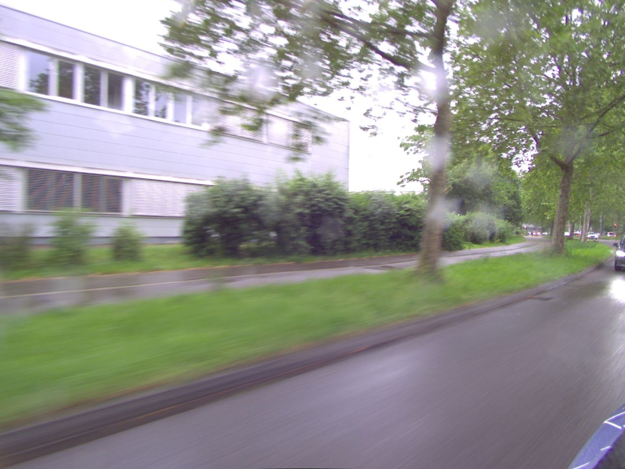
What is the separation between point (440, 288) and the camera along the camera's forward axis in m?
8.80

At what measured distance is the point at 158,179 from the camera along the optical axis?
2010 centimetres

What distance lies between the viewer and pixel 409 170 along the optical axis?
120ft

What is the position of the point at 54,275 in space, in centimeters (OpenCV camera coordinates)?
(-642, 97, 955)

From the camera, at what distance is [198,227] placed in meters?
13.7

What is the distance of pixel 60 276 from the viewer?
31.7 ft

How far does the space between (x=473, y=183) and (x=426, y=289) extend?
4057 centimetres

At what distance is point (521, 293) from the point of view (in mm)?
9379

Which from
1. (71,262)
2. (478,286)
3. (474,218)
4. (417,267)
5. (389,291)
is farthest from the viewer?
(474,218)

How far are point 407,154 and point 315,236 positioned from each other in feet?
71.7

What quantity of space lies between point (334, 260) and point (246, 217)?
165 inches

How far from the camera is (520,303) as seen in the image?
28.2 feet

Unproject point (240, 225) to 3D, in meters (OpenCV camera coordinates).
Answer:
(-2.59, -0.30, 13.79)

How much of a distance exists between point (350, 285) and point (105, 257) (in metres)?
7.50

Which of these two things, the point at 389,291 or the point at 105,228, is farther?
the point at 105,228

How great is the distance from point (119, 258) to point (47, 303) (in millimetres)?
5568

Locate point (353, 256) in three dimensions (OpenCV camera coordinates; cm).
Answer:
(185, 95, 1757)

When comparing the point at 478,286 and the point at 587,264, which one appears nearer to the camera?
the point at 478,286

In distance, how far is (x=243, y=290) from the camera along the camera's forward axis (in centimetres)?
803

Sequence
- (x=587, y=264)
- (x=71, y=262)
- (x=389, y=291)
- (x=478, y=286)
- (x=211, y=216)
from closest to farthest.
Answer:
(x=389, y=291) → (x=478, y=286) → (x=71, y=262) → (x=211, y=216) → (x=587, y=264)

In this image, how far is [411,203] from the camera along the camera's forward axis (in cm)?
2189

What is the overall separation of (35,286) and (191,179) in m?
13.7

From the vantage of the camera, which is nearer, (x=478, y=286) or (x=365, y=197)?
(x=478, y=286)
